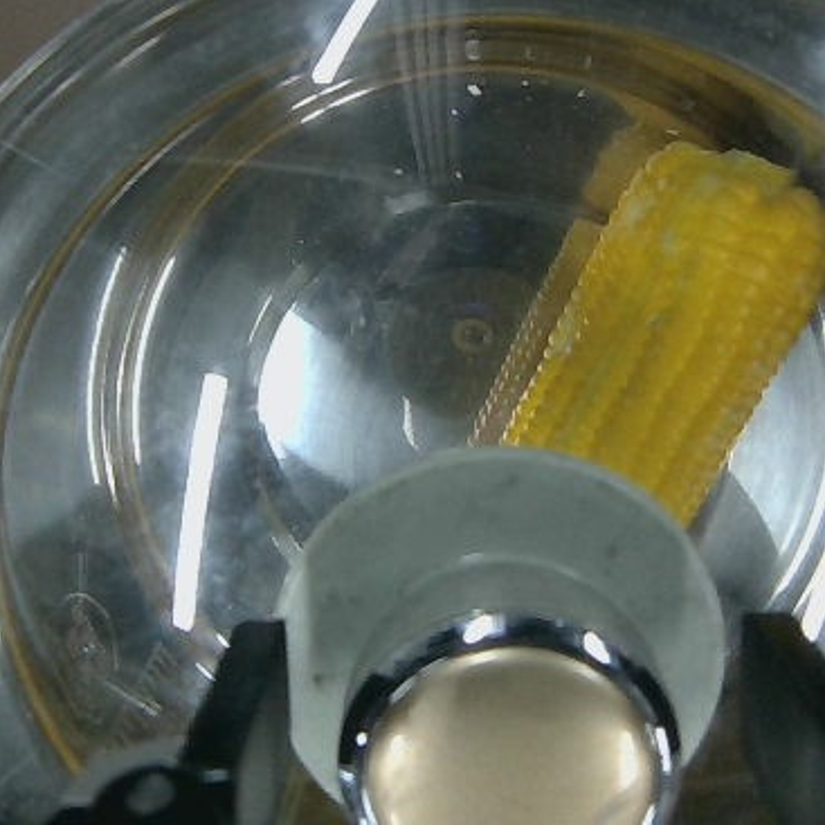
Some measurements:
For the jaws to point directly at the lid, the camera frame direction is up.
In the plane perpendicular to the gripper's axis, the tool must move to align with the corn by 4.5 centimetres to the right and 5.3 centimetres up.
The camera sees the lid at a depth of 25.2 centimetres.
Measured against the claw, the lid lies left.
